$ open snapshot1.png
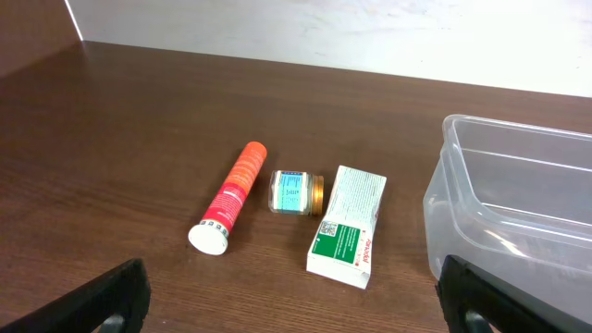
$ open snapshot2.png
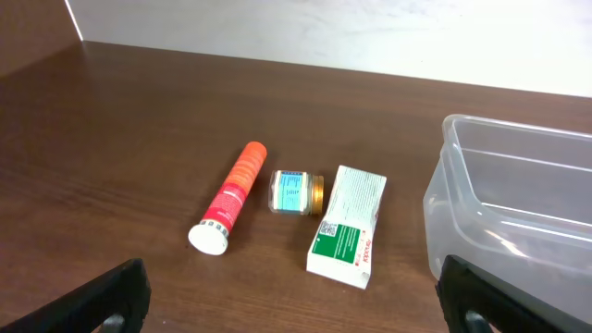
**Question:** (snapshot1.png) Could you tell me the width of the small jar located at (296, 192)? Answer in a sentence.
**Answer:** I'd estimate 51 mm.

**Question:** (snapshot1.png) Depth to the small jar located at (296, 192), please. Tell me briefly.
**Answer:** Estimated at 283 mm.

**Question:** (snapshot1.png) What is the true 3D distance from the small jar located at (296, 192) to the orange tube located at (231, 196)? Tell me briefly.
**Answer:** Around 61 mm, point to point.

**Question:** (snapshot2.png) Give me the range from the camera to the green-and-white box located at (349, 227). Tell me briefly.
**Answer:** Depth: 259 mm.

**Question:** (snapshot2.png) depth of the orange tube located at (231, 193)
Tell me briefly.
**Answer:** Maybe 286 mm.

